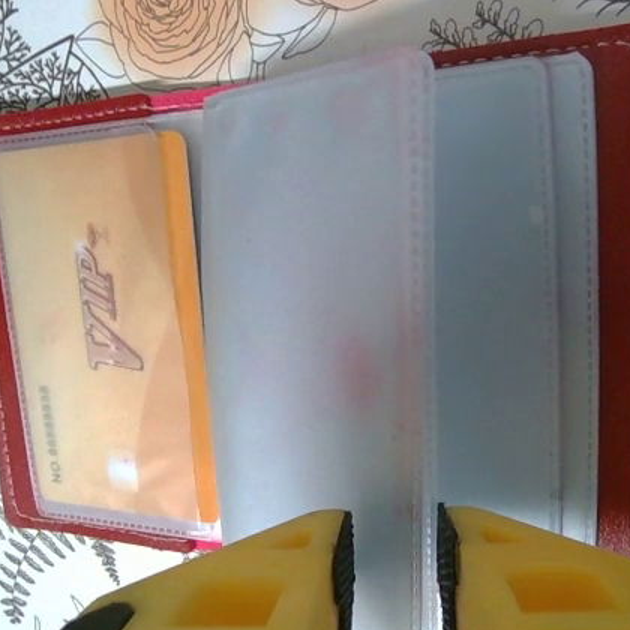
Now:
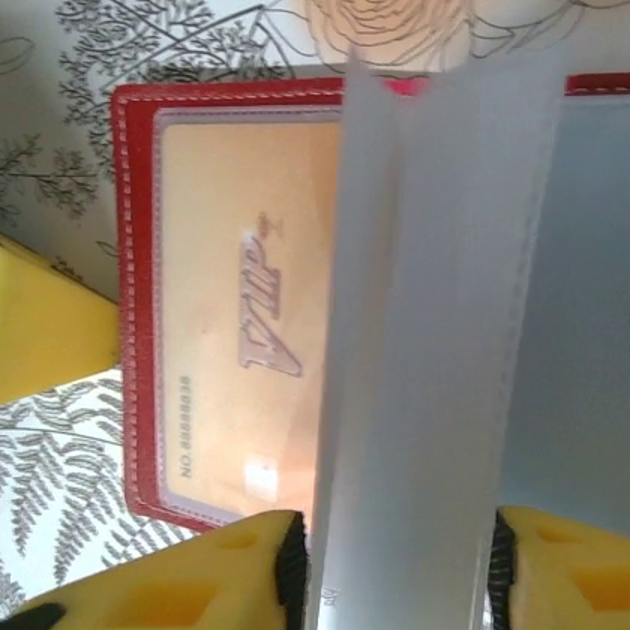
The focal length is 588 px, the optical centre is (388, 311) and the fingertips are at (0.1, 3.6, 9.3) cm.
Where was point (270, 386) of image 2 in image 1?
[118, 383]
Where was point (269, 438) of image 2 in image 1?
[124, 433]
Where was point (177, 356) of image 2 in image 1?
[34, 368]
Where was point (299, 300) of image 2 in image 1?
[131, 299]
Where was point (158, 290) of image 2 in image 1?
[9, 308]
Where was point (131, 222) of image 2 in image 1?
out of view
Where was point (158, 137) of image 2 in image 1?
out of view
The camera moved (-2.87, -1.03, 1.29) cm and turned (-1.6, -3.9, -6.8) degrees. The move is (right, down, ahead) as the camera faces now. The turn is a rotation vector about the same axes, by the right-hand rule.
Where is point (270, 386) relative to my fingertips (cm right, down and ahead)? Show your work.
Match in image 1: (118, 383)
Lens distortion: small
With the camera's turn undone = (118, 383) rotated by (1.6, 3.9, 6.8) degrees = (160, 335)
Shift in x = 160 - 270 = -110 px
Pixels from centre = 160 - 388 = -228 px
Depth = (focal length * move right - pixels from centre * move ahead) / shift = (588 * (-2.87) - (-228) * 1.29) / (-110) = (-1687.56 - (-294.12)) / (-110) = -1393.44 / (-110) = 12.7 cm
Right of the camera = (x - centre x) * depth / focal length = (270 - 388) * 12.7 / 588 = -2.5 cm
Down from the camera = (y - centre y) * depth / focal length = (386 - 311) * 12.7 / 588 = 1.6 cm
From the fingertips = (right, down, depth) - fingertips = (-2.5, 1.6, 12.7) - (0.1, 3.6, 9.3) = (-2.6, -2.0, 3.4) cm
Between the fingers? no
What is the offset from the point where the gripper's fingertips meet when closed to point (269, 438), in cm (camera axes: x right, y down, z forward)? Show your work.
Match in image 1: (124, 433)
Lens distortion: small
With the camera's turn undone = (124, 433) rotated by (1.6, 3.9, 6.8) degrees = (161, 384)
Shift in x = 161 - 269 = -108 px
Pixels from centre = 161 - 388 = -227 px
Depth = (focal length * move right - pixels from centre * move ahead) / shift = (588 * (-2.87) - (-227) * 1.29) / (-108) = (-1687.56 - (-292.83)) / (-108) = -1394.73 / (-108) = 12.9 cm
Right of the camera = (x - centre x) * depth / focal length = (269 - 388) * 12.9 / 588 = -2.6 cm
Down from the camera = (y - centre y) * depth / focal length = (438 - 311) * 12.9 / 588 = 2.8 cm
From the fingertips = (right, down, depth) - fingertips = (-2.6, 2.8, 12.9) - (0.1, 3.6, 9.3) = (-2.7, -0.8, 3.6) cm
Between the fingers? no
